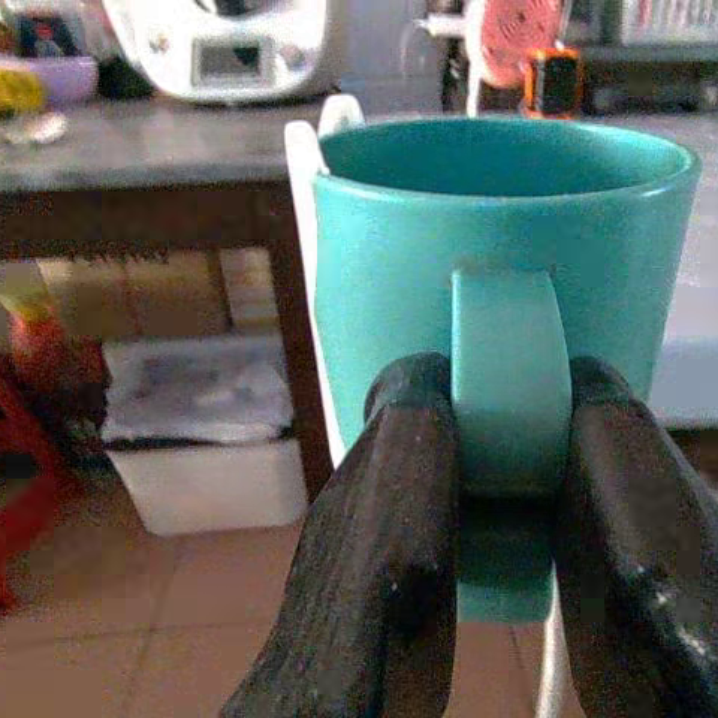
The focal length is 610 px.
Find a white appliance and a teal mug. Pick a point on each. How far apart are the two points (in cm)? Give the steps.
White appliance: at (205, 51), depth ~ 90.7 cm
Teal mug: at (507, 246), depth ~ 9.3 cm
Gap across the image ~ 55.9 cm
Depth gap = 90.7 - 9.3 = 81.4 cm
Straight-line distance = sqrt(gap across the image**2 + depth gap**2) = sqrt(55.9**2 + 81.4**2) = 98.7 cm
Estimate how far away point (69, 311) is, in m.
1.131
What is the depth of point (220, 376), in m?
1.105
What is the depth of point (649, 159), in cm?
14.4
